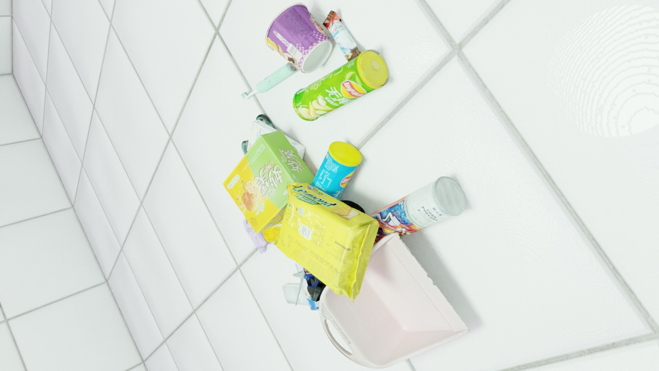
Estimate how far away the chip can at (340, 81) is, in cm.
91.7
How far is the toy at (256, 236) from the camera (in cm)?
132.1
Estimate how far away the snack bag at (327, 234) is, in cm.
93.1
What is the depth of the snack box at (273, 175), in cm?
111.1
